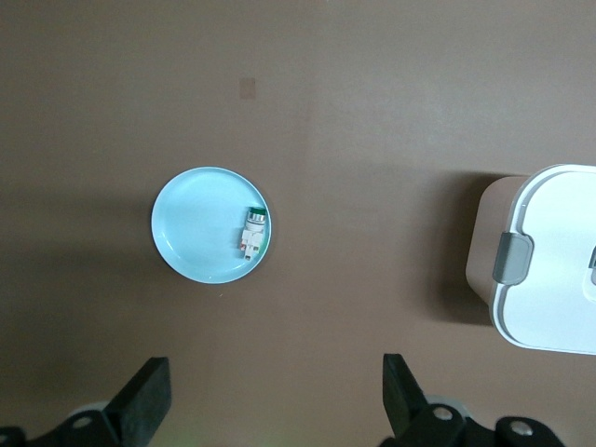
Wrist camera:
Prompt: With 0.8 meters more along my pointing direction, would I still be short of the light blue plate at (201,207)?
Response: Nope

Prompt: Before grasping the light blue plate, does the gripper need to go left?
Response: Yep

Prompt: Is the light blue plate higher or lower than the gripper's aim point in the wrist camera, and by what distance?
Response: In the tool frame, the up-or-down offset from the tool line to the light blue plate is 0.058 meters up.

